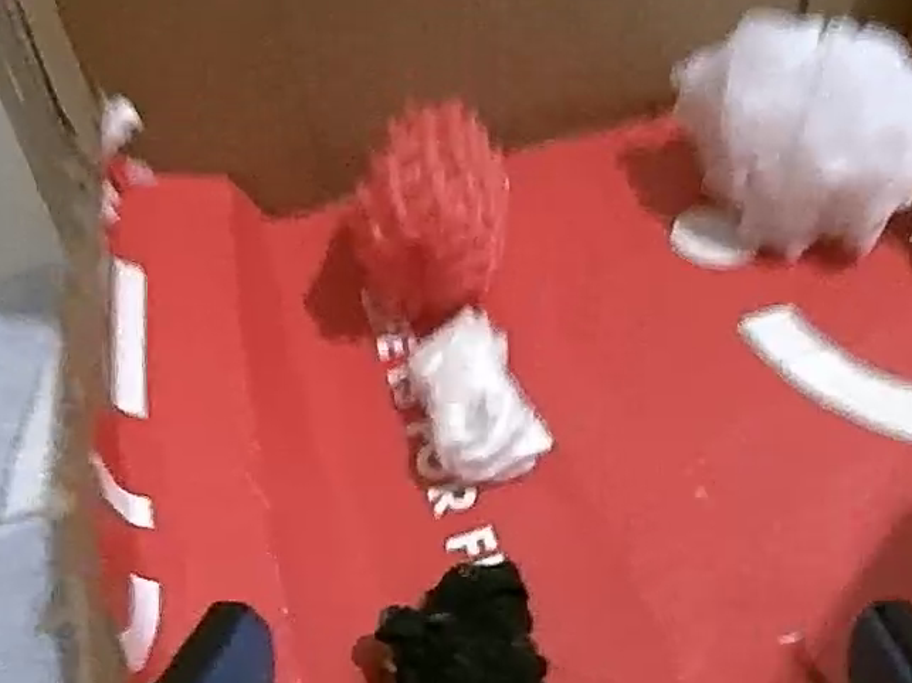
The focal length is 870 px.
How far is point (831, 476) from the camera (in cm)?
23.4
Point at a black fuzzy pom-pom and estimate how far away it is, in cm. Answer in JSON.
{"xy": [465, 661], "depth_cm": 17.5}
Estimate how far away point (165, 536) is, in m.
0.20
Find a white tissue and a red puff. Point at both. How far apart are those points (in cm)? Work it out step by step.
White tissue: pixel (488, 437), depth: about 22.8 cm
Red puff: pixel (433, 193), depth: about 24.6 cm
Gap across the image: about 7.1 cm
Depth gap = 24.6 - 22.8 = 1.8 cm
Total distance = sqrt(gap across the image^2 + depth gap^2) = sqrt(7.1^2 + 1.8^2) = 7.3 cm
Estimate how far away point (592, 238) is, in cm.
30.3
